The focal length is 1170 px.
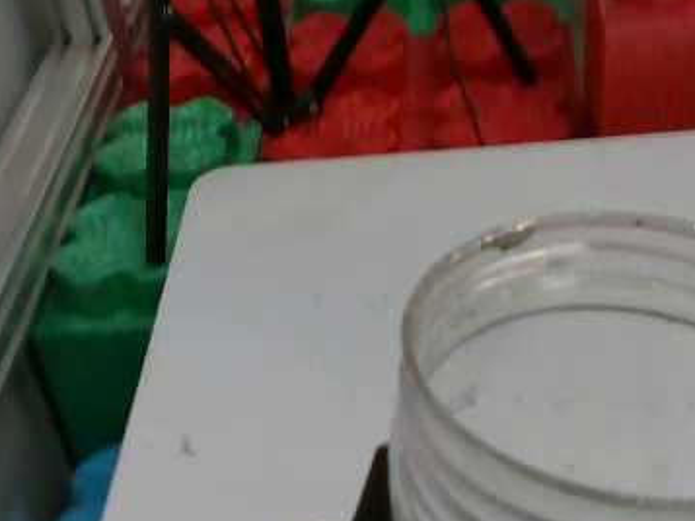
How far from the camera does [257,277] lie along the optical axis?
2.588 ft

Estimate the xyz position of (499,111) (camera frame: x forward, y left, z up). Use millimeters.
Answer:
(1023, -132, 129)

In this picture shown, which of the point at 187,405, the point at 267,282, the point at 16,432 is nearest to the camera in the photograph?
the point at 187,405

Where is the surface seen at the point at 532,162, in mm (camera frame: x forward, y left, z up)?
(859, -135, 72)

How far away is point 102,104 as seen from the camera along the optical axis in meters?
1.099

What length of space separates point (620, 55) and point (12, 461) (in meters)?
0.615

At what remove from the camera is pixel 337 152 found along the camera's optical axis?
1003 millimetres

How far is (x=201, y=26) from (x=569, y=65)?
0.380m

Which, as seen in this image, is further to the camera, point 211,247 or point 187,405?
point 211,247

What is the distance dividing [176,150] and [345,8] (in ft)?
0.955

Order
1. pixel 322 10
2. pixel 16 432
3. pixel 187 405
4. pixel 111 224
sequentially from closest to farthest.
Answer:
pixel 187 405 < pixel 111 224 < pixel 16 432 < pixel 322 10

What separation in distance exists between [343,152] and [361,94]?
0.089 meters

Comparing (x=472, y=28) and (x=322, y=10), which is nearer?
(x=472, y=28)

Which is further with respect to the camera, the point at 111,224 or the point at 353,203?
the point at 111,224

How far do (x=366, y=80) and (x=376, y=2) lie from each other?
12.2cm

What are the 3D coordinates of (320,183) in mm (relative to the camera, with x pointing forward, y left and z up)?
(870, 20, 57)

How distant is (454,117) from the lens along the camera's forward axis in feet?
3.324

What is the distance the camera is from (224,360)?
2.382ft

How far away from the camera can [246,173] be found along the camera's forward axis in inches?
35.07

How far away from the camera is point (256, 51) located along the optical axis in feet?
3.780

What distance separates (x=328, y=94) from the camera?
1.033 metres

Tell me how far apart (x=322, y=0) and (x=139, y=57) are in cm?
20.1

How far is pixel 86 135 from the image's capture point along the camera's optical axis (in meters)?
1.050
